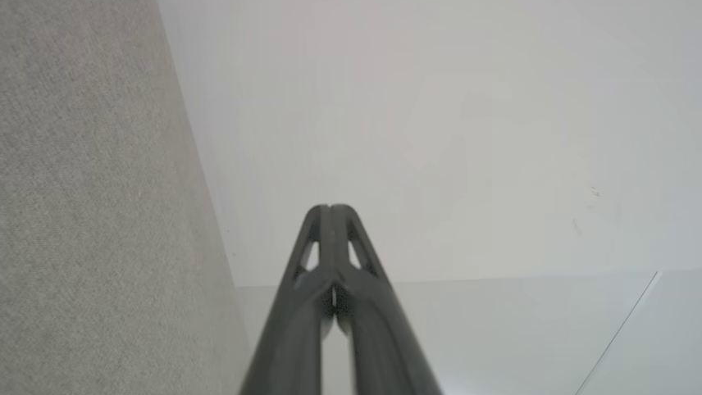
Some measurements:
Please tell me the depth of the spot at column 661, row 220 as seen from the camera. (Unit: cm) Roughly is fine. About 72 cm
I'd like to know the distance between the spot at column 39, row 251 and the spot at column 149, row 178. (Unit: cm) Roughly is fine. About 12 cm
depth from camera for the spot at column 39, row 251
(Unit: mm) About 187 mm
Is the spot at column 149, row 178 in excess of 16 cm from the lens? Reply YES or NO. YES
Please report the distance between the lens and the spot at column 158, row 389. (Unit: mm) About 312 mm
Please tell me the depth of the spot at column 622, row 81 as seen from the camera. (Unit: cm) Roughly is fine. About 54 cm
